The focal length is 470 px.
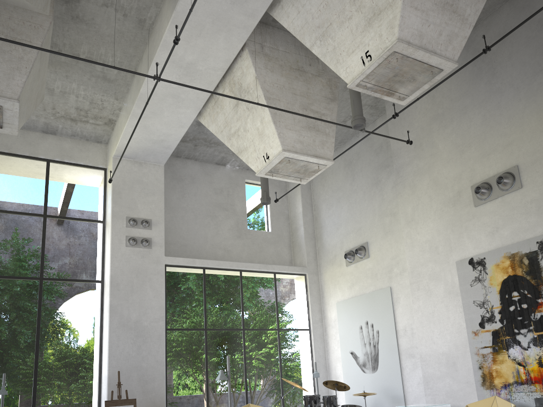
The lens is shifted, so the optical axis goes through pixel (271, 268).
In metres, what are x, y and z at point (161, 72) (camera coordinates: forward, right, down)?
(7.89, -1.86, -3.32)

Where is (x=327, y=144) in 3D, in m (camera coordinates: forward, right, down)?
(9.28, 1.12, -2.46)

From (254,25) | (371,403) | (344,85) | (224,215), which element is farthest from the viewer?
(224,215)

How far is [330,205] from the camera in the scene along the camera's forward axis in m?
14.6

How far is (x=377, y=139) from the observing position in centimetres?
1286

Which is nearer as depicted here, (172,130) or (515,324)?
(515,324)

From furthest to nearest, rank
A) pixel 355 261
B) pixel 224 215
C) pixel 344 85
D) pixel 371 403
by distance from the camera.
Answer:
pixel 224 215, pixel 355 261, pixel 371 403, pixel 344 85

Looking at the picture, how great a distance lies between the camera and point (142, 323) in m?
11.8

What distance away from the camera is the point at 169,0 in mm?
8181

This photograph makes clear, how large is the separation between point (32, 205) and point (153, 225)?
21440 millimetres

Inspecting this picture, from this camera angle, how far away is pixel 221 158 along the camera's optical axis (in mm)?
14595

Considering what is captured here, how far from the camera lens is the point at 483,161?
9303 mm

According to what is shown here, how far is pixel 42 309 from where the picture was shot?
83.6 feet

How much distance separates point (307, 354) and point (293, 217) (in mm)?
20523

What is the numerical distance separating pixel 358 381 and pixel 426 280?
12.8 feet

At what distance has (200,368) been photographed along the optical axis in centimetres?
2901

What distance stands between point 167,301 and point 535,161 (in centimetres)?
2571

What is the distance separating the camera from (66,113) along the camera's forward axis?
1178 cm

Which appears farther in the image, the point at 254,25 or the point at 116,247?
the point at 116,247

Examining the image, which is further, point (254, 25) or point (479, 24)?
point (479, 24)

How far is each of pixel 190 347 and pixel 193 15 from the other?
21.9 m

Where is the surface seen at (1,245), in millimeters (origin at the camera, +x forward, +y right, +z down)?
(25332, -14665, -1231)

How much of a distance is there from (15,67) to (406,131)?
327 inches
